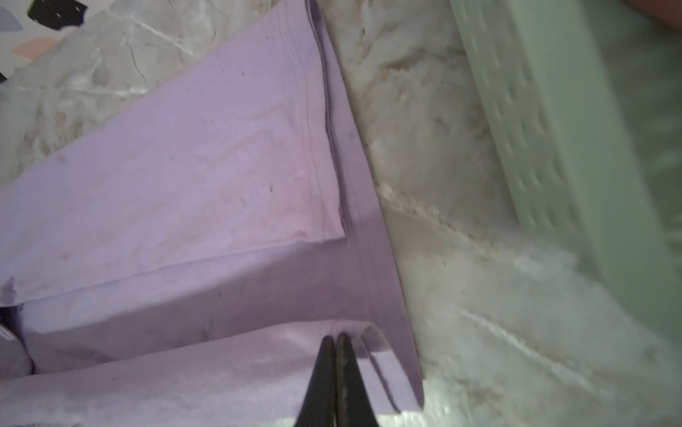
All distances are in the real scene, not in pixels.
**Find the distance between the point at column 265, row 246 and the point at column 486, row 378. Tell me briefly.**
~5.6in

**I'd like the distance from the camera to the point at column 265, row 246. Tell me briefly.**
Roughly 6.2in from the viewpoint.

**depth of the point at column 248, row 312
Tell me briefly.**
Depth: 6.3in.

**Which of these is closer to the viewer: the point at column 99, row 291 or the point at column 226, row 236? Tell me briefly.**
Going with the point at column 226, row 236.

